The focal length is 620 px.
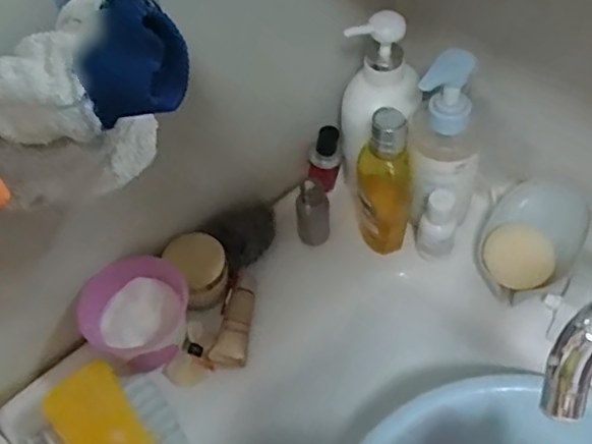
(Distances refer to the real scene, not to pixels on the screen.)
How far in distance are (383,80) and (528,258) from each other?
0.661 feet

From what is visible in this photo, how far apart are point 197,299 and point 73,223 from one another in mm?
129

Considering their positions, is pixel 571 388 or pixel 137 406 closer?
pixel 571 388

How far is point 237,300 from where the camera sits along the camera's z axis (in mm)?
578

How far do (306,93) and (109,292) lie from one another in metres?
0.27

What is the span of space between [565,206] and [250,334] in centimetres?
30.2

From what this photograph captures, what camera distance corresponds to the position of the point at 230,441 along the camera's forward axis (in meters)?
0.54

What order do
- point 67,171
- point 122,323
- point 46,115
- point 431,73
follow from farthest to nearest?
point 122,323 → point 431,73 → point 67,171 → point 46,115

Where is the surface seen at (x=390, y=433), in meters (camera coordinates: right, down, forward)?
(0.078, 0.175, 0.518)

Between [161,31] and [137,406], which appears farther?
[137,406]

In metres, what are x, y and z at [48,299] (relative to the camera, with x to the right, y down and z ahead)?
(-0.210, 0.066, 0.528)

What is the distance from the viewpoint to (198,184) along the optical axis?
0.59 m

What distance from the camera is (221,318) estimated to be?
1.858 ft

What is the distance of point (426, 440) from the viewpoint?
0.53m

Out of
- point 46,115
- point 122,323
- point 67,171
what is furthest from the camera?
point 122,323

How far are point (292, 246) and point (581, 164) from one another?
28.1 cm

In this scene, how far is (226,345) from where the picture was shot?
0.56 m

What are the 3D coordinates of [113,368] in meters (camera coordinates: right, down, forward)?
(-0.149, 0.119, 0.509)

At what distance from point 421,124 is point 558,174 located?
14.4cm

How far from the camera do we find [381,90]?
1.816 feet

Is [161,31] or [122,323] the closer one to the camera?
[161,31]

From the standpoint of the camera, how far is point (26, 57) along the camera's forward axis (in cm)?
30.8

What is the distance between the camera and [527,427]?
1.789 ft
